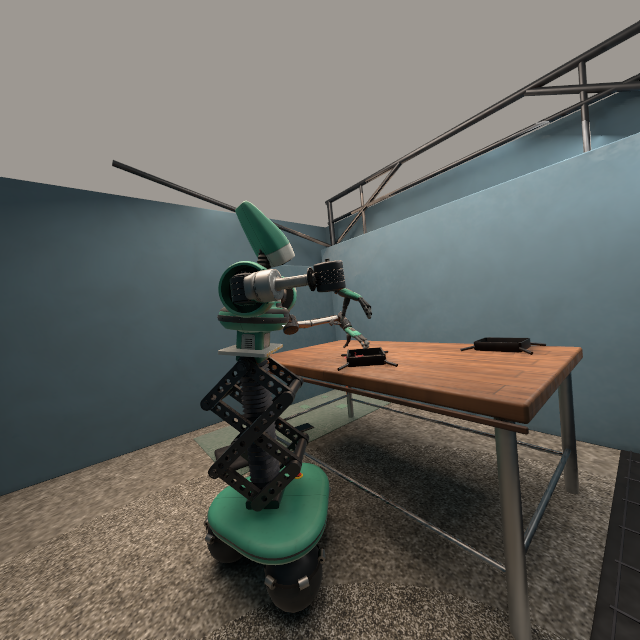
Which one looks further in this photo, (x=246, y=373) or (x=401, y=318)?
(x=401, y=318)

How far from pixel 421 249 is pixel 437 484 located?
190.1 centimetres

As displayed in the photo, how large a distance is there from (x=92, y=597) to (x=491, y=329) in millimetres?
2710

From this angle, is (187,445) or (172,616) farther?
(187,445)

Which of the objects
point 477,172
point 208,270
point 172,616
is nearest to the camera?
point 172,616

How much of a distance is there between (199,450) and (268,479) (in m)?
1.418

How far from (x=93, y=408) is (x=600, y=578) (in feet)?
10.018

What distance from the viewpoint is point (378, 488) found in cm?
155.4

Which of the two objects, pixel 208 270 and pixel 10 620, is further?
pixel 208 270

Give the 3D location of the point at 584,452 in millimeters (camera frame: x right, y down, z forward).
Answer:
(1651, 827, 1696)

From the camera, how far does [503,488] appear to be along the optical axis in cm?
80.4

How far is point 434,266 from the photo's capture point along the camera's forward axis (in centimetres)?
246.1

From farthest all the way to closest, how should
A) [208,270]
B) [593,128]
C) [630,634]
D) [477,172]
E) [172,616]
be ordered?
1. [208,270]
2. [477,172]
3. [593,128]
4. [172,616]
5. [630,634]

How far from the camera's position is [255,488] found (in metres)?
1.091

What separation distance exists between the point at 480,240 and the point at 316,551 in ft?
7.466

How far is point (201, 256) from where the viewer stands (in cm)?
273.7

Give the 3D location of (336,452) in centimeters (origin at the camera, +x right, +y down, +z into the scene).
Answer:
(12.1, 96.9, 198.8)

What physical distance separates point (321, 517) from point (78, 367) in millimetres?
2212

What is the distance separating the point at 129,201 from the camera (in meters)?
2.371

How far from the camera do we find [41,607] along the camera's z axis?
3.480ft

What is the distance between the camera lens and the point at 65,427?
2063 mm

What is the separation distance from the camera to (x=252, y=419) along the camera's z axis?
1.112 metres

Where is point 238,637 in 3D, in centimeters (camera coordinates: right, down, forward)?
(-26.9, 104.6, 89.6)
